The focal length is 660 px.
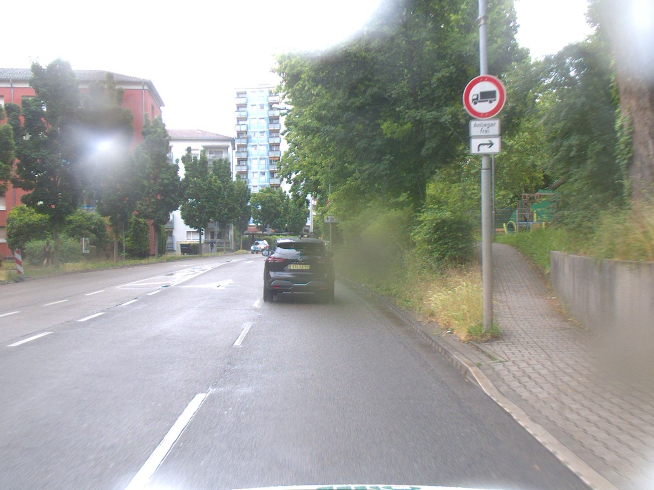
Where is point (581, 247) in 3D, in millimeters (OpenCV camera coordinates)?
(4111, 40, 10600)

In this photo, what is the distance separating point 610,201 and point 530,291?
3132mm

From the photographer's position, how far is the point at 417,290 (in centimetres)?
1470

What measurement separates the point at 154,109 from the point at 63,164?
102ft

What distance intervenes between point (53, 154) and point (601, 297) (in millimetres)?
31588

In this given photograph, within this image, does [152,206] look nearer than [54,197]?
No

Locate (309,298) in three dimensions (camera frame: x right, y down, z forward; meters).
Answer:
(-0.43, 1.24, 15.92)

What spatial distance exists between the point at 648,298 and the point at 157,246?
167 ft

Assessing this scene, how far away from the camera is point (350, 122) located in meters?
19.3

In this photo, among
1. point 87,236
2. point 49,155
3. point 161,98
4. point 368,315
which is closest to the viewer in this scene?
point 368,315

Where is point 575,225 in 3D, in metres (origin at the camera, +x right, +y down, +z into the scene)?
(4.13, -0.31, 10.93)

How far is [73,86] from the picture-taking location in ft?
113

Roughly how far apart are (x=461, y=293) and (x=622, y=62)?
14.6 feet

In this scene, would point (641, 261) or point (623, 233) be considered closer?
point (641, 261)

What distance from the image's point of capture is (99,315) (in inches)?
533

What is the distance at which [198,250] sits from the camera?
76254 millimetres

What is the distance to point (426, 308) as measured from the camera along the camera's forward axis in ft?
42.7

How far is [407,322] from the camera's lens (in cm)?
1267

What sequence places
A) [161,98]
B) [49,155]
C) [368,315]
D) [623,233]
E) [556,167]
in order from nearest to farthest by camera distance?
[623,233], [556,167], [368,315], [49,155], [161,98]

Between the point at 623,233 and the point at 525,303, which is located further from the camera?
the point at 525,303

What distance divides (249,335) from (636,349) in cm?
582

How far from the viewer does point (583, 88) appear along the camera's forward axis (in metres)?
11.1

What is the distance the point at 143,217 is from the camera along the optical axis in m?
54.1
